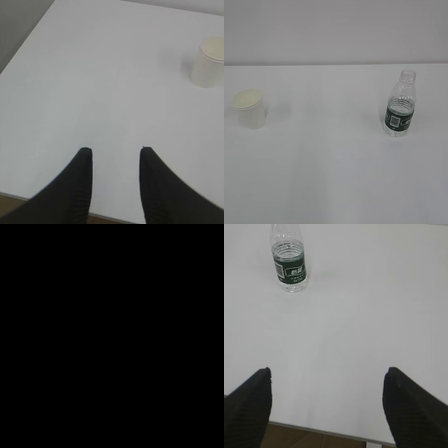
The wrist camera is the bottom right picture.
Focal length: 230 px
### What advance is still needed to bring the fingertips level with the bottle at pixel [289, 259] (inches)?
12.9 inches

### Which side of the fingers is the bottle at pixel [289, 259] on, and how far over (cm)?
6.0 centimetres to the left

